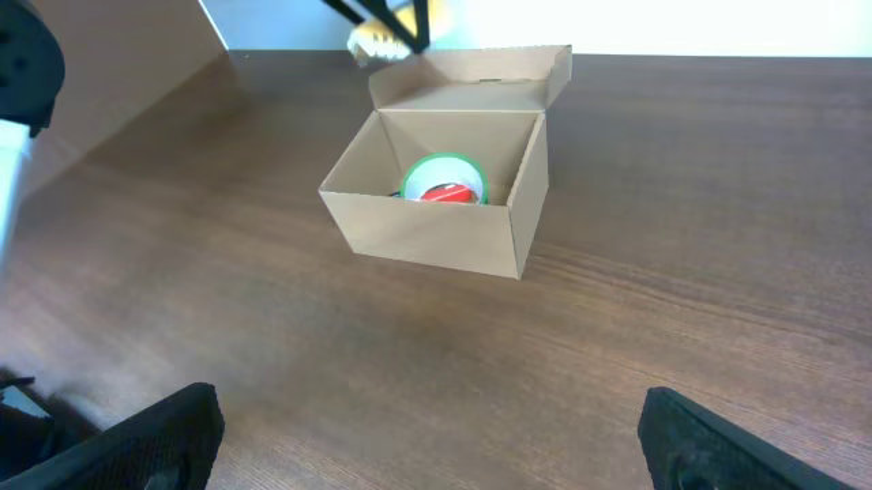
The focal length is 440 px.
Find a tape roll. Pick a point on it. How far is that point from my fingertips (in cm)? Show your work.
Where the fingertips would meet: at (431, 405), depth ~ 9.5 cm
Tape roll: at (443, 169), depth ~ 46.8 cm
Forward = object depth - fingertip depth = 46.8 - 9.5 = 37.3 cm
Right of the fingertips ~ 1.2 cm
Down from the fingertips ~ -11.3 cm
Total distance = sqrt(forward**2 + right**2 + down**2) = sqrt(37.3**2 + 1.2**2 + (-11.3)**2) = 39.0 cm
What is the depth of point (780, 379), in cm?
31.9
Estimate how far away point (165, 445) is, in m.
0.08
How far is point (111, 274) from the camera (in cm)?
58.7
